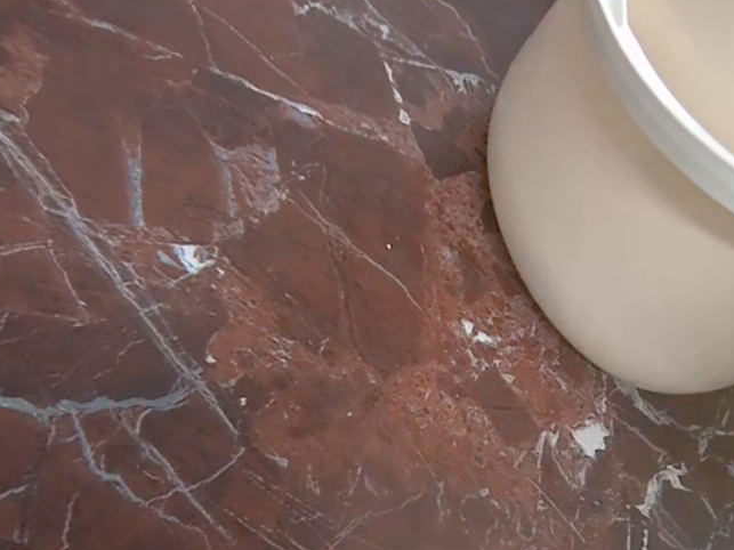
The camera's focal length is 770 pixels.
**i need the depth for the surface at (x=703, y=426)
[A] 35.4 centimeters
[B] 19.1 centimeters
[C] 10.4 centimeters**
A

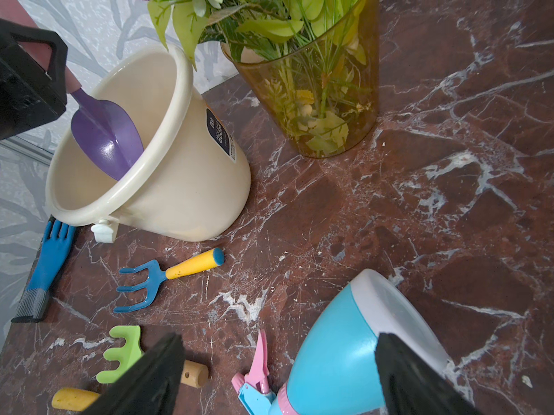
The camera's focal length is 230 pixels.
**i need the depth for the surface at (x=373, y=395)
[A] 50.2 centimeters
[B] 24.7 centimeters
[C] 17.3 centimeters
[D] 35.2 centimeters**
C

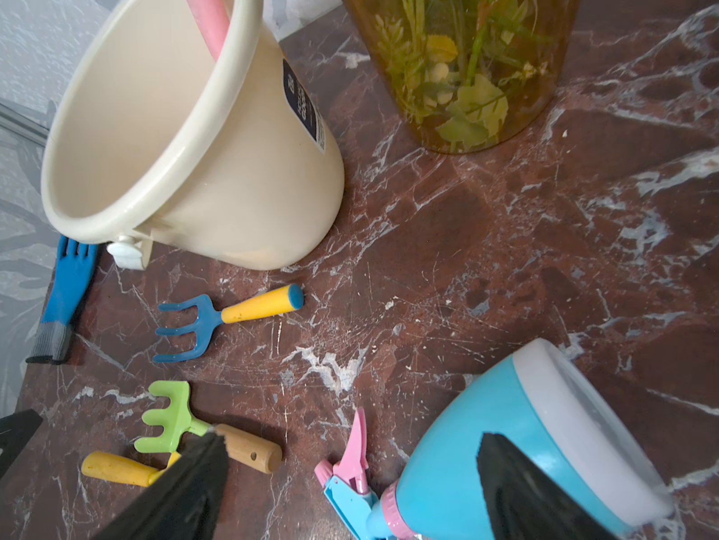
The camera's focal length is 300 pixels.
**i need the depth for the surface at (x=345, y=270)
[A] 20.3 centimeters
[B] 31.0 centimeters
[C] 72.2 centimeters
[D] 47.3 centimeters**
B

